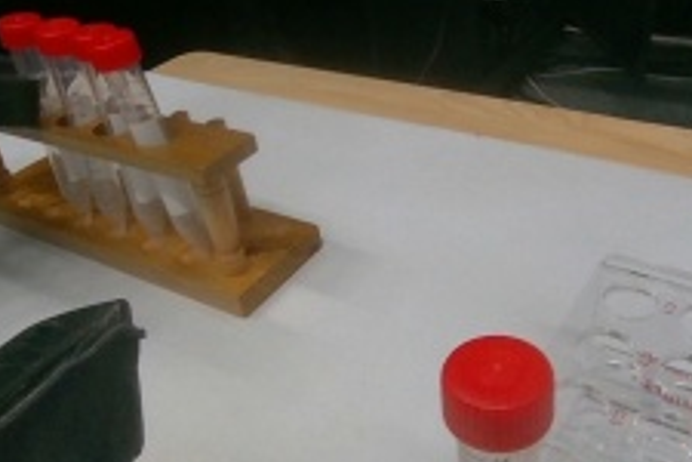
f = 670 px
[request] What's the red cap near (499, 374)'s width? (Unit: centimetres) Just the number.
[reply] 1.9
